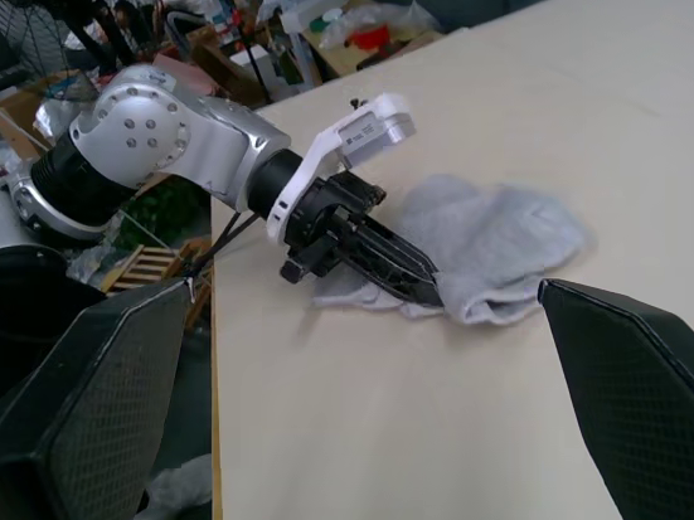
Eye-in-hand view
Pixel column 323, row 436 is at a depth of 26.1 cm.
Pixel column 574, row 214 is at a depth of 32.7 cm.
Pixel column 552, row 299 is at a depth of 10.2 cm.
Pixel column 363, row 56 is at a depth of 117.4 cm.
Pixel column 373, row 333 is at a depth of 30.8 cm.
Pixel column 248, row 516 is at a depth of 23.8 cm.
